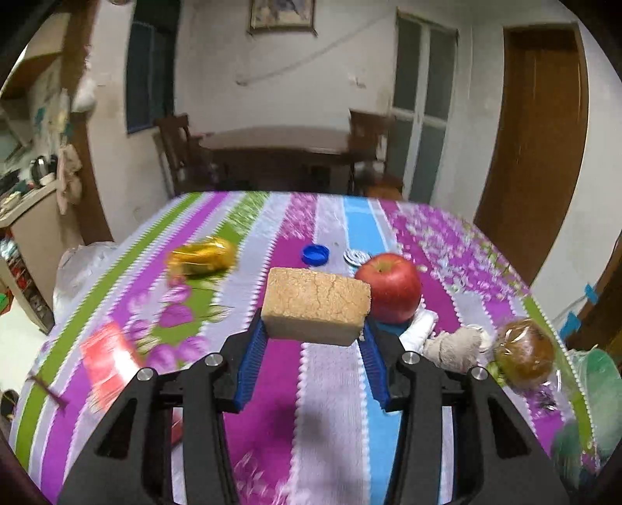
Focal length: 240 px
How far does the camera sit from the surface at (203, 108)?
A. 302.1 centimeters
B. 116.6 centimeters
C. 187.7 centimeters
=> C
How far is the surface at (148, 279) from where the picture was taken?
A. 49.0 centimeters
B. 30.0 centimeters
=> B
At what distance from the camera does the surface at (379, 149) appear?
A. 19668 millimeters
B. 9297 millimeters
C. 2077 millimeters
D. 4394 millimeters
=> C
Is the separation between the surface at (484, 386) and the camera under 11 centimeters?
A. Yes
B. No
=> A
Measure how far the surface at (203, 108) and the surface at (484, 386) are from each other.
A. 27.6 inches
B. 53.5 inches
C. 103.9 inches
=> C
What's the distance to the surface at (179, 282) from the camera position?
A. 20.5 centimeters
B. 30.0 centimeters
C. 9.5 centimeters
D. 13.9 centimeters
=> B
